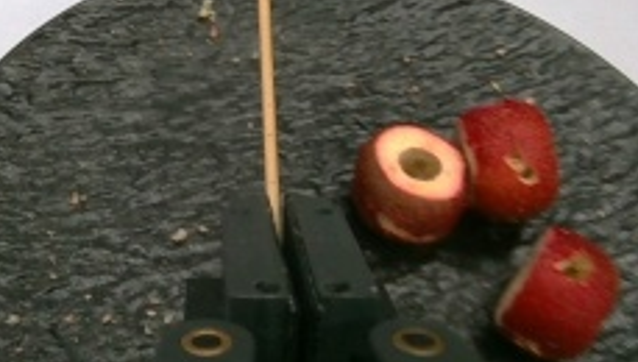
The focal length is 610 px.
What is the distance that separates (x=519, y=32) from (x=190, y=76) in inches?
4.22

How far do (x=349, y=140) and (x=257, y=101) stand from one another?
1.18 inches

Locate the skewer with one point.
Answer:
(263, 73)

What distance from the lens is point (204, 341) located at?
0.233 ft

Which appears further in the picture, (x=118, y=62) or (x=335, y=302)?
(x=118, y=62)

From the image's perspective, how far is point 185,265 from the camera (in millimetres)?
149

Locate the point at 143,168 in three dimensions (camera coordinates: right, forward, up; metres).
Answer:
(-0.048, 0.161, 0.004)

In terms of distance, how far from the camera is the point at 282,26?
0.656 ft

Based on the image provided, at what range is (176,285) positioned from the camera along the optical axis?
0.476 feet

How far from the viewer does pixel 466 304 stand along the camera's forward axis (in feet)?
0.53

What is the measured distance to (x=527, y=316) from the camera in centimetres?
14.0

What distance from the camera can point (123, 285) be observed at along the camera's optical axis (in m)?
0.14

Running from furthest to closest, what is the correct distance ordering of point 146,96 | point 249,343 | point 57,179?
1. point 146,96
2. point 57,179
3. point 249,343

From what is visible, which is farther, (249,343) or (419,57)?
(419,57)

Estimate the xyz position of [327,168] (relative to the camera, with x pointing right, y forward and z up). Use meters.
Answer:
(0.002, 0.178, 0.003)

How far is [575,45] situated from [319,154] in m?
0.09

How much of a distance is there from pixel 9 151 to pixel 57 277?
0.123 feet

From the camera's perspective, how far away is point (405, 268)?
0.538ft
